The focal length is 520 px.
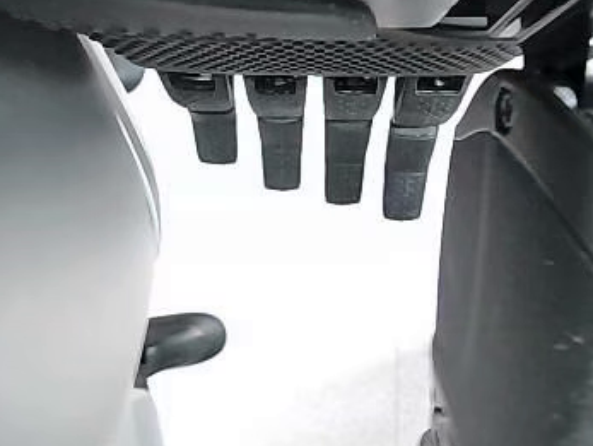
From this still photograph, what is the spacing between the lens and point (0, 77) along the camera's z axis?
0.097 m

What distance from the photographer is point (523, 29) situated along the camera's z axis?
0.069m

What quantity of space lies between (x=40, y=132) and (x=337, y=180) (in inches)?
3.64

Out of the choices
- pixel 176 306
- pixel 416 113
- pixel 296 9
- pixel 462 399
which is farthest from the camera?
pixel 176 306

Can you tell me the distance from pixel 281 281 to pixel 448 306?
590mm

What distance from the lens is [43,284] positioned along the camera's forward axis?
3.76 inches

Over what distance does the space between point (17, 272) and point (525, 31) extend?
3.49 inches

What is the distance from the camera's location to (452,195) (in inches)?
3.39

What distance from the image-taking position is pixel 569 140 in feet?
0.187

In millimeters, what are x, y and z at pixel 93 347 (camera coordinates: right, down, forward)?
(-40, 25, 105)

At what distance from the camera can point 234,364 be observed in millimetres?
672

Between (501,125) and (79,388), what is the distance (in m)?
0.088

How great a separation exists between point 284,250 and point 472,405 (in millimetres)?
591

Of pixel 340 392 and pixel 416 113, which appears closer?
pixel 416 113

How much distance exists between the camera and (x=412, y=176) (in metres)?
0.157

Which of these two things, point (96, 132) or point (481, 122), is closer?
point (481, 122)

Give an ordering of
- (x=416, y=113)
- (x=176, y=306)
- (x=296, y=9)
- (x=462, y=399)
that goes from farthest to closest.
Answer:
(x=176, y=306), (x=416, y=113), (x=462, y=399), (x=296, y=9)

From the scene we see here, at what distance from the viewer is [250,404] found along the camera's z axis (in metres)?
0.685

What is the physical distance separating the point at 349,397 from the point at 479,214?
695 millimetres

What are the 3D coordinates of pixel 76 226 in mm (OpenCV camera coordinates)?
(-43, 1, 104)

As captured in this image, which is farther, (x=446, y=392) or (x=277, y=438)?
(x=277, y=438)

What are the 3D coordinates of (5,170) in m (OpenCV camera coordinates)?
(-0.051, -0.009, 0.093)

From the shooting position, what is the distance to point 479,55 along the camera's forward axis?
80 mm
